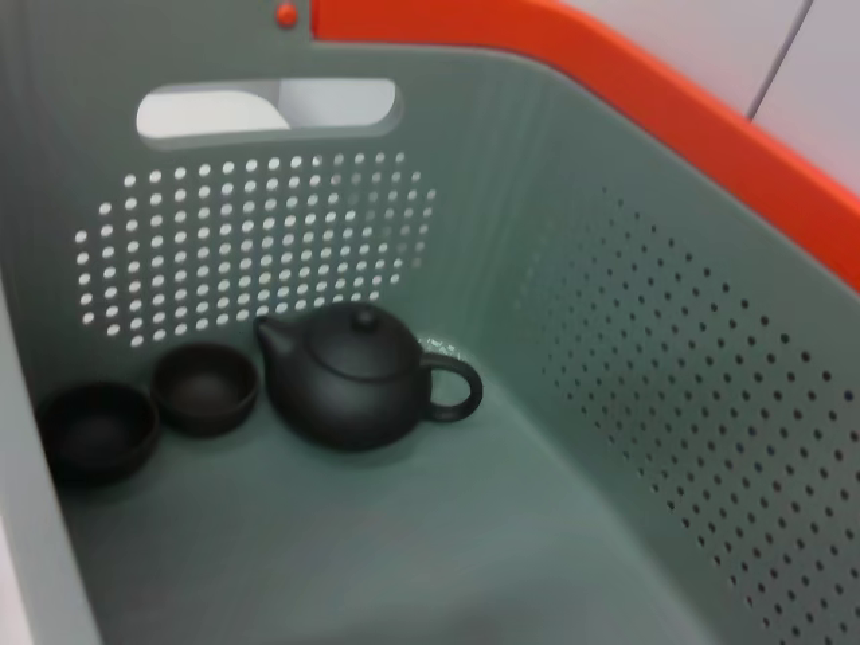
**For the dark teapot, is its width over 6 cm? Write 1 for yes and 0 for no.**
1

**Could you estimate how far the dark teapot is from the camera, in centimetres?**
The camera is 38 cm from the dark teapot.

